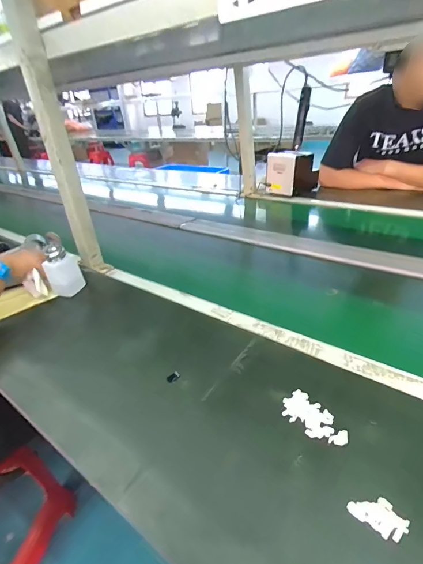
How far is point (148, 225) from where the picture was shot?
4.811 feet

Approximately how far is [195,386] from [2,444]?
0.435 meters

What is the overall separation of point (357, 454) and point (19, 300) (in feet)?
2.206

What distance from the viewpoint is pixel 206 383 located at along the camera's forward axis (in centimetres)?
45.7

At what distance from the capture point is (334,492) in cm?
32.9

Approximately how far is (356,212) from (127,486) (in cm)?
132.0

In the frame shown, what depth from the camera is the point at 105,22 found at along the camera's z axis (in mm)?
556

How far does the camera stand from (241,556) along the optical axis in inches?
11.68

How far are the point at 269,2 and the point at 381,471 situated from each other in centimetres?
48.5

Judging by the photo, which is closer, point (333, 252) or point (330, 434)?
point (330, 434)

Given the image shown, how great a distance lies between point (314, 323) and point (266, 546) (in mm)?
1277

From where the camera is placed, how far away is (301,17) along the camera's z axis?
0.888 metres

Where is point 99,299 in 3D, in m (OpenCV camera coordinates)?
(-0.223, 0.035, 0.653)

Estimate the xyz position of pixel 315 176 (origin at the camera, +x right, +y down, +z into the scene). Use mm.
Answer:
(391, -398, 1230)

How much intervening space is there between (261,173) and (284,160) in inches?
3.71

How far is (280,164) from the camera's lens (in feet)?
3.880

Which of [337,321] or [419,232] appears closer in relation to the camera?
[419,232]

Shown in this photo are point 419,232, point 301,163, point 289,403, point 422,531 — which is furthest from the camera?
point 419,232

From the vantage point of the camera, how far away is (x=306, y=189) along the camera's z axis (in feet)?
4.064

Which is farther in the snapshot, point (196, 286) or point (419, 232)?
point (196, 286)

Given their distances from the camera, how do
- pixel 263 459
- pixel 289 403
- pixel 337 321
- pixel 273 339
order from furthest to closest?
pixel 337 321
pixel 273 339
pixel 289 403
pixel 263 459

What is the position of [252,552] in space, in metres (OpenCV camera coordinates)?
(0.037, 0.247, 0.298)

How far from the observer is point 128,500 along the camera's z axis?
33.9 centimetres
